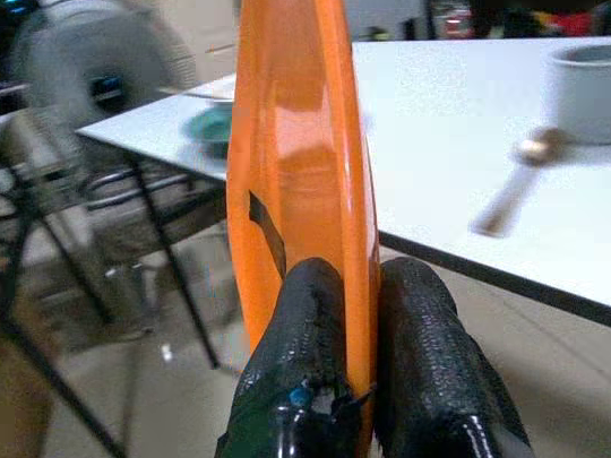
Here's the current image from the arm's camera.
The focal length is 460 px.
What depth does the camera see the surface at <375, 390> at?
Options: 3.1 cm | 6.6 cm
6.6 cm
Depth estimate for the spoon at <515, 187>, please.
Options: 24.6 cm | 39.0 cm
39.0 cm
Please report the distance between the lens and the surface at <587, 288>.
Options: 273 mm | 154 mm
273 mm
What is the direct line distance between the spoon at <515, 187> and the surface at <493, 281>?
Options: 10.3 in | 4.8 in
4.8 in
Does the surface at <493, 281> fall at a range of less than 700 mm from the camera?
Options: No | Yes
Yes
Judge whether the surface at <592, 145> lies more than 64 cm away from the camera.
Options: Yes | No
No
